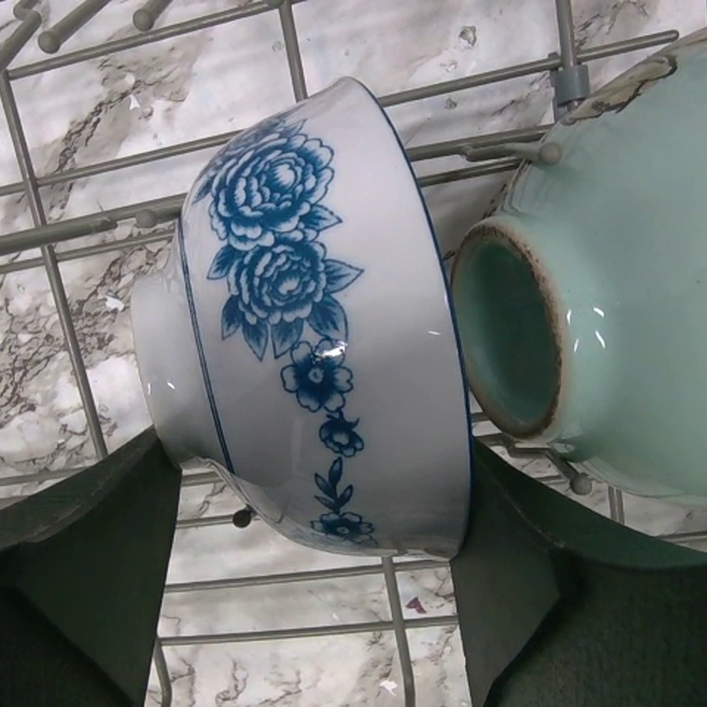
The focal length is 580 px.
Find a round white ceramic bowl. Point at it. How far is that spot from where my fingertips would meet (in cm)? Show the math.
Where the fingertips would meet: at (311, 433), depth ≈ 14.9 cm
Round white ceramic bowl: at (295, 332), depth ≈ 10.0 cm
Forward = object depth − fingertip depth = 10.0 − 14.9 = -4.9 cm
Right of the fingertips ≈ -0.1 cm
Down from the fingertips ≈ -2.4 cm
Distance = √(forward² + right² + down²) = √((-4.9)² + (-0.1)² + (-2.4)²) = 5.5 cm
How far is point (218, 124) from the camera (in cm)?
24.0
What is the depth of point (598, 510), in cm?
24.9
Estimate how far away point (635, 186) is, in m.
0.113
